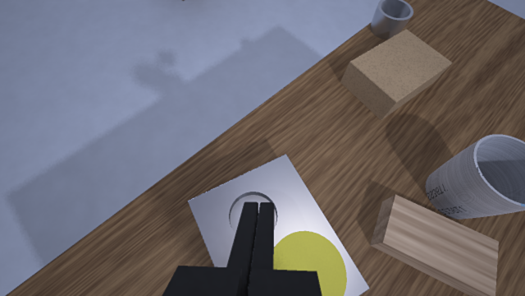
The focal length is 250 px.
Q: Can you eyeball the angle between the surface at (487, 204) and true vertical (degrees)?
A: 2 deg
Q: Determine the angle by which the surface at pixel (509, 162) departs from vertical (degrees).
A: 3 deg
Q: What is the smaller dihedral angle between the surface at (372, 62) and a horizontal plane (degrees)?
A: 0 deg
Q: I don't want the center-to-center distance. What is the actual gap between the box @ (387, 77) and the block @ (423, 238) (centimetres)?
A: 9.3 centimetres
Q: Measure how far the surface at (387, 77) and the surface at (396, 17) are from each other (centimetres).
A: 14.1 centimetres
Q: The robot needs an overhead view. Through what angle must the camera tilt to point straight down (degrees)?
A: 27 deg
